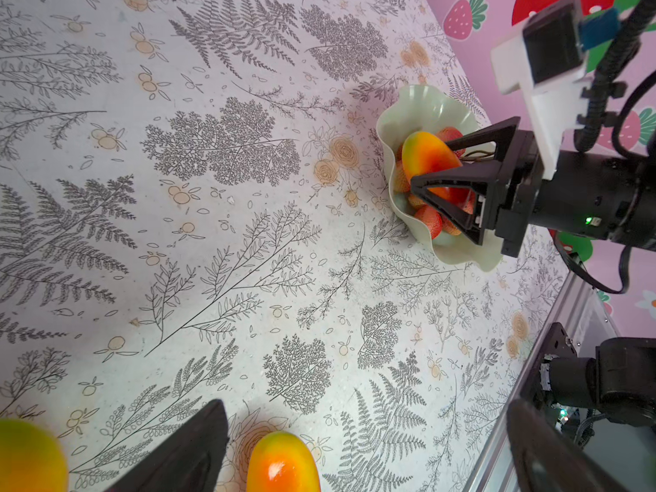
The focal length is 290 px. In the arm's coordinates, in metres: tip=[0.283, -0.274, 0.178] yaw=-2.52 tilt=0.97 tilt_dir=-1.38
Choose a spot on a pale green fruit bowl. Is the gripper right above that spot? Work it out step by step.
Pale green fruit bowl: pixel (425, 110)
Going straight down, the gripper lands at: (257, 390)
Offset right in the picture ≈ 0.149 m
Offset up in the picture ≈ 0.294 m
Picture right, in the arm's axes = (cos(yaw), sin(yaw)) = (cos(-2.52), sin(-2.52)) = (-0.813, -0.582)
Picture up, in the arm's axes = (-sin(yaw), cos(yaw)) = (0.582, -0.813)
Move = offset right × picture right + offset up × picture up = 0.149 × (-0.813, -0.582) + 0.294 × (0.582, -0.813) = (0.050, -0.326) m
Goal = tip + move = (0.283, -0.274) + (0.050, -0.326) = (0.333, -0.600) m
Distance to move = √(0.050² + (-0.326)²) = 0.330 m
Lined up (within 0.02 m)? 0.330 ≥ 0.02, so no
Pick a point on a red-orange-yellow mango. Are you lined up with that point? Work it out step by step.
Red-orange-yellow mango: pixel (428, 156)
Going straight down, the gripper lands at: (257, 390)
Offset right in the picture ≈ 0.100 m
Offset up in the picture ≈ 0.177 m
Picture right, in the arm's axes = (cos(yaw), sin(yaw)) = (cos(-2.52), sin(-2.52)) = (-0.813, -0.582)
Picture up, in the arm's axes = (-sin(yaw), cos(yaw)) = (0.582, -0.813)
Move = offset right × picture right + offset up × picture up = 0.100 × (-0.813, -0.582) + 0.177 × (0.582, -0.813) = (0.022, -0.202) m
Goal = tip + move = (0.283, -0.274) + (0.022, -0.202) = (0.305, -0.476) m
Distance to move = √(0.022² + (-0.202)²) = 0.203 m
Lined up (within 0.02 m)? 0.203 ≥ 0.02, so no
